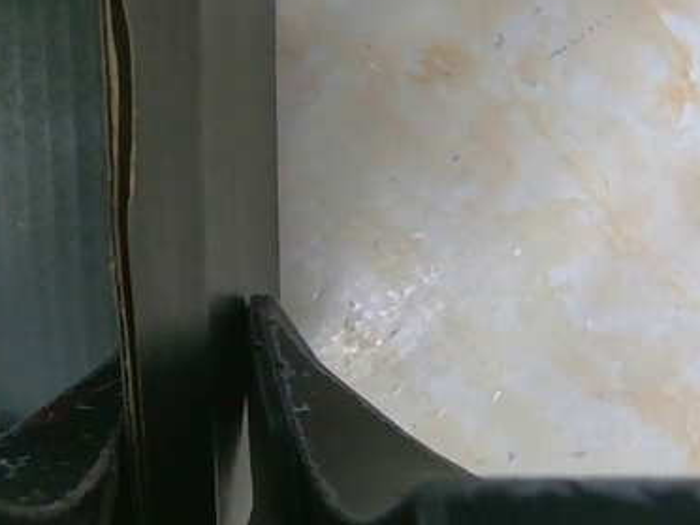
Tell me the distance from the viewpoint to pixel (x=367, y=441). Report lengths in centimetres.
8.6 centimetres or so.
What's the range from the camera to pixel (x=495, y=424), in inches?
The camera is 9.0 inches from pixel (x=495, y=424).
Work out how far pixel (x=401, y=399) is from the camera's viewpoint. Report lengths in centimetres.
That's 22.3 centimetres.
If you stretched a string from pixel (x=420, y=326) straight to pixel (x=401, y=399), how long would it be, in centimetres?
My estimate is 2.0 centimetres.
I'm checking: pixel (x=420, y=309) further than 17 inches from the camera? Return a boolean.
False
